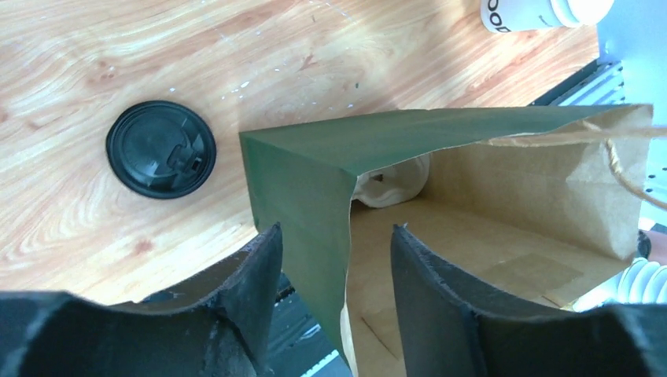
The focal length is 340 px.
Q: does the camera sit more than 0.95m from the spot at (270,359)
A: no
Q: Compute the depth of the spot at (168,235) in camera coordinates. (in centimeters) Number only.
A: 35.5
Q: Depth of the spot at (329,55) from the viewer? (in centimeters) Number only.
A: 38.7
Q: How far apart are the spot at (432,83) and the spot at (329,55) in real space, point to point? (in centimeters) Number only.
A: 15.3
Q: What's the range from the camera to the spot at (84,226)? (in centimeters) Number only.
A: 32.1
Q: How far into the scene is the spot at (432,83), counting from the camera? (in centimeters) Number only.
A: 45.5
